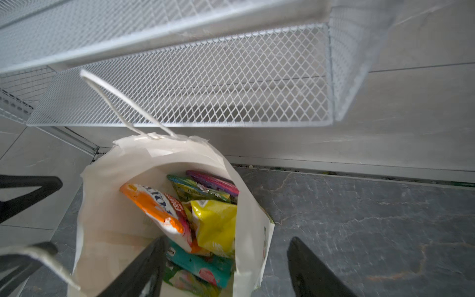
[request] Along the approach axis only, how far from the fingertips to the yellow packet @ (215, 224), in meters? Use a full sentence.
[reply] Along the gripper's pointing direction, the yellow packet @ (215, 224) lies ahead of the fingertips by 0.097 m.
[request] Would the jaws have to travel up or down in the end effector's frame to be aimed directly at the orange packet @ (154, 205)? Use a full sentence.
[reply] To aim directly at the orange packet @ (154, 205), the end effector must shift, in its own frame, down.
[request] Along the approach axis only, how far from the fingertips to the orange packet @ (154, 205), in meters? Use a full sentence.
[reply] Along the gripper's pointing direction, the orange packet @ (154, 205) lies ahead of the fingertips by 0.095 m.
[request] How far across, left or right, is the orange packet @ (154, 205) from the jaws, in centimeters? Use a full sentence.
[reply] The TCP must translate sideways to align with the orange packet @ (154, 205), by 9.6 cm to the left.
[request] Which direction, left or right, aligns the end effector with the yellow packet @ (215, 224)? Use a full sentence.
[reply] To reach the yellow packet @ (215, 224), the hand has to go left.
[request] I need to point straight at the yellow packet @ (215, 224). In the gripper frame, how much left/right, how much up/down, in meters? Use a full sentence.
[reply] Aligning the claw with the yellow packet @ (215, 224) in gripper coordinates takes 0.020 m to the left and 0.099 m down.
